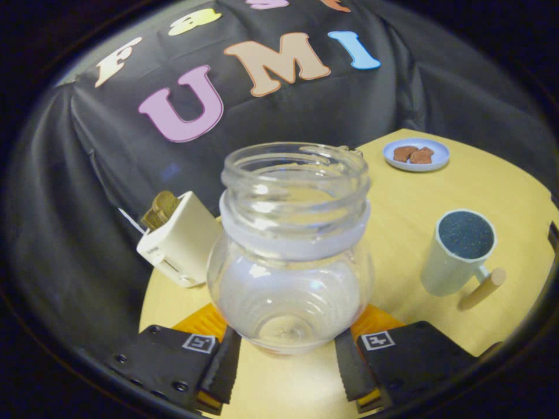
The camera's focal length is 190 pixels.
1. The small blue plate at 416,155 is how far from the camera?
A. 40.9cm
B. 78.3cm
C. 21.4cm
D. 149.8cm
A
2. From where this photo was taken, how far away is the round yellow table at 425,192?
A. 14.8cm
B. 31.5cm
B
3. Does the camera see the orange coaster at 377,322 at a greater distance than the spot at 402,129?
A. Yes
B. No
B
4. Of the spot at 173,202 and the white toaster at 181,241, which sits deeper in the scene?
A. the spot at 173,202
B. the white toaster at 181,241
A
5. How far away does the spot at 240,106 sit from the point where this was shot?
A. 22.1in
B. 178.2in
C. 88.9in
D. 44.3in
A
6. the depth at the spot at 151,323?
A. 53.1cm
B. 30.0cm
B
